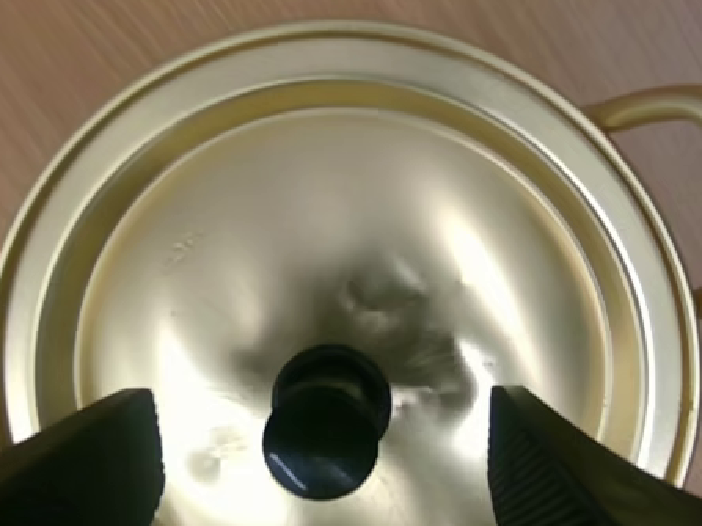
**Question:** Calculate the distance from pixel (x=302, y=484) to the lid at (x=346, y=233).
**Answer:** About 2.3 in apart.

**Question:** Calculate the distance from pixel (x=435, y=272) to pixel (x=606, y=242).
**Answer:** About 1.6 in apart.

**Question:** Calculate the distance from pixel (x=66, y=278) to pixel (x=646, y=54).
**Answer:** About 7.5 in apart.

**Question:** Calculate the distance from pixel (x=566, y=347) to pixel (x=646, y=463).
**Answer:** About 1.3 in apart.

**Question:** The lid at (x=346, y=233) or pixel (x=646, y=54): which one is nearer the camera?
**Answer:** Looks like the lid at (x=346, y=233).

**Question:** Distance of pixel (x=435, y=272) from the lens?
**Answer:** Somewhere near 5.7 in.

